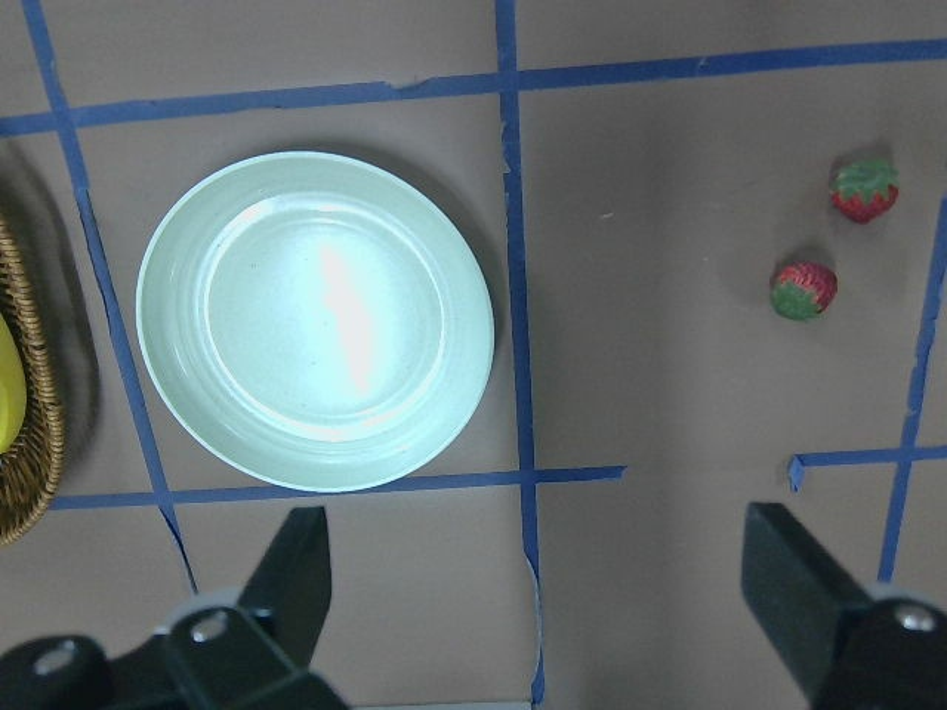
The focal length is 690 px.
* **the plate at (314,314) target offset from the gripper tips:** Left 0.115 metres / up 0.011 metres / forward 0.243 metres.
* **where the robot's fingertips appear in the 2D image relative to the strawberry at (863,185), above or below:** Below.
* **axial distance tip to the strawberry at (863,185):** 0.216 metres.
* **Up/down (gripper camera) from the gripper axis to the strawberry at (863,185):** Up.
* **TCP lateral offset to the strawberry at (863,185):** Right 0.175 metres.
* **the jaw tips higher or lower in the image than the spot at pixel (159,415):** Lower.
